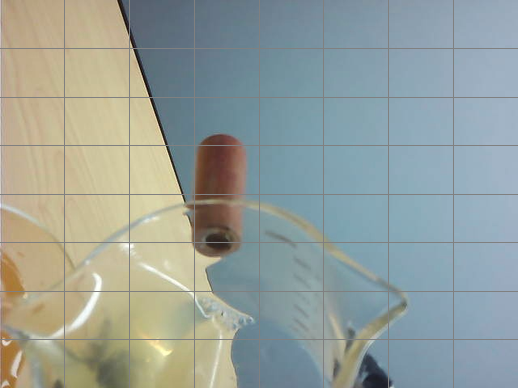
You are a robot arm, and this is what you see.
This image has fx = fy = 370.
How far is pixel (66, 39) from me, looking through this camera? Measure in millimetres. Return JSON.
{"value_mm": 429}

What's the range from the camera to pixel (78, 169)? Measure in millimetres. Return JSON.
{"value_mm": 393}

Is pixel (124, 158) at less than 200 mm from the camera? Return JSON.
{"value": false}

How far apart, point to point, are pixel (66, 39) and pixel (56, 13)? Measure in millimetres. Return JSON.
{"value_mm": 33}

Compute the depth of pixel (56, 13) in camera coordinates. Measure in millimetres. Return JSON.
{"value_mm": 428}

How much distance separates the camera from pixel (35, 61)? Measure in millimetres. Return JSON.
{"value_mm": 380}

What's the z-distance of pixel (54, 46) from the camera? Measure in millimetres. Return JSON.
{"value_mm": 411}

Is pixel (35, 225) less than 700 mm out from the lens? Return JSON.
{"value": true}

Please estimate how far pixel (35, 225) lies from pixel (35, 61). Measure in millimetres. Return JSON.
{"value_mm": 177}

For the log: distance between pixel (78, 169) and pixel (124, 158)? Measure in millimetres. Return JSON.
{"value_mm": 78}

